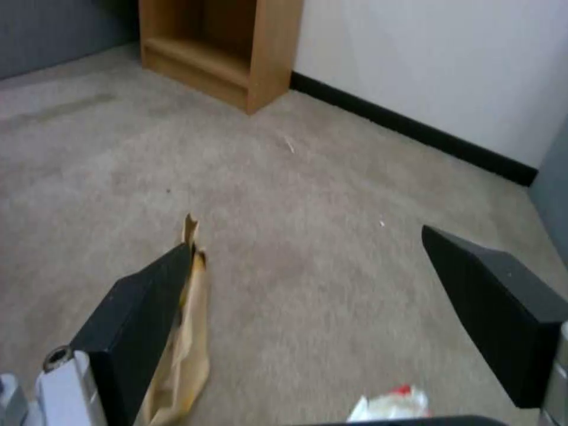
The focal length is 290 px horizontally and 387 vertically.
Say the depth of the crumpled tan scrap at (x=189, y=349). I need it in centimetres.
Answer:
I'd estimate 29.1 cm.
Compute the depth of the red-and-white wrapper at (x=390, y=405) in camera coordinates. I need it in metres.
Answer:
It's 0.306 m away.
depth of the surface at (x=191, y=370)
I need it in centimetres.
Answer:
Around 28.8 cm.
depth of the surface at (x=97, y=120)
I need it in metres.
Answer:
Around 0.631 m.
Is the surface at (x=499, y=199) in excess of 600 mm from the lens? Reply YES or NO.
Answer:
YES.
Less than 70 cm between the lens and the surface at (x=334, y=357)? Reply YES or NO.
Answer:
YES.
